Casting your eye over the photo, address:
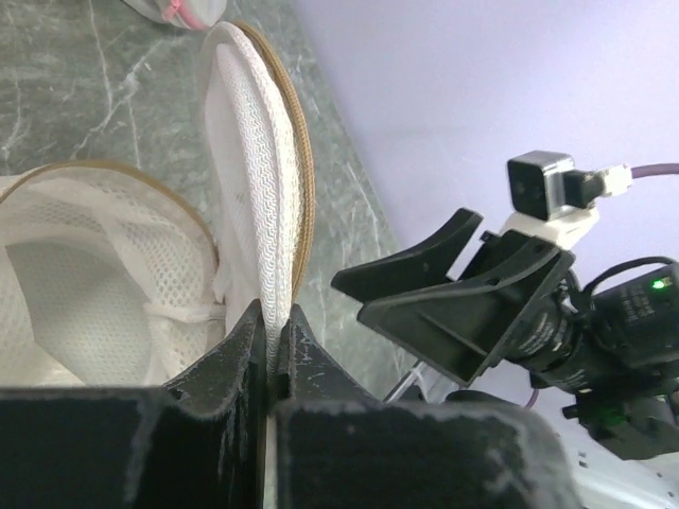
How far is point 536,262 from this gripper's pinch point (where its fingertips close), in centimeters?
18.3

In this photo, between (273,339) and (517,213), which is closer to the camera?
(273,339)

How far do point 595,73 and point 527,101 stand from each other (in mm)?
81

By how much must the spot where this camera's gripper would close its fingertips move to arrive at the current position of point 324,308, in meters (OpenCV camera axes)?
(0.000, 0.046, 0.400)

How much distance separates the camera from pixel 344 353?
0.551 meters

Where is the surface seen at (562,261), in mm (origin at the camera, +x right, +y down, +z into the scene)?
(127, 4, 274)

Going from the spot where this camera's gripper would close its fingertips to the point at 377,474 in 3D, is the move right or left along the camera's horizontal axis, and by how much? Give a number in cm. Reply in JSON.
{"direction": "right", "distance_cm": 2.2}

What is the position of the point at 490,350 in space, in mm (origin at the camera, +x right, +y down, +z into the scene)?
(89, 57, 280)

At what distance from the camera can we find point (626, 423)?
0.340m

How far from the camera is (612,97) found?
601 mm

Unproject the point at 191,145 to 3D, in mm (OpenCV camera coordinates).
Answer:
(-154, -113, 463)

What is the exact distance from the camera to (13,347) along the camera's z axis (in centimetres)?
25.1

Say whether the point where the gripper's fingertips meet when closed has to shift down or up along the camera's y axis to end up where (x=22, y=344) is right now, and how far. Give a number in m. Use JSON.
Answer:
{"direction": "down", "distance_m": 0.035}

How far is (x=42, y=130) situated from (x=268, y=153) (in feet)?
1.021

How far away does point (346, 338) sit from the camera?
1.844ft

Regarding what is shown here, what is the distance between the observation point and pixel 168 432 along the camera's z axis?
3.6 centimetres

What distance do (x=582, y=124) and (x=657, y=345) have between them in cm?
41.4

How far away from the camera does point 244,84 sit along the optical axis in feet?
0.440

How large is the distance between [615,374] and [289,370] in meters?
0.337

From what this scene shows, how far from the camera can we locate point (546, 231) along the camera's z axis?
312mm

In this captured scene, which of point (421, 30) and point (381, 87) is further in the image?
point (381, 87)

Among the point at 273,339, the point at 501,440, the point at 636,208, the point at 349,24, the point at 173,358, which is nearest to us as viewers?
the point at 501,440

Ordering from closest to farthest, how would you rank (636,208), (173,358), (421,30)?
(173,358), (636,208), (421,30)

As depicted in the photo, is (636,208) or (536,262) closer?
(536,262)

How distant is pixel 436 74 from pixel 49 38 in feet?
1.701

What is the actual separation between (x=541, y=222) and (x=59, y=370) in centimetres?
32.9

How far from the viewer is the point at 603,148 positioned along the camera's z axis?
62.0 cm
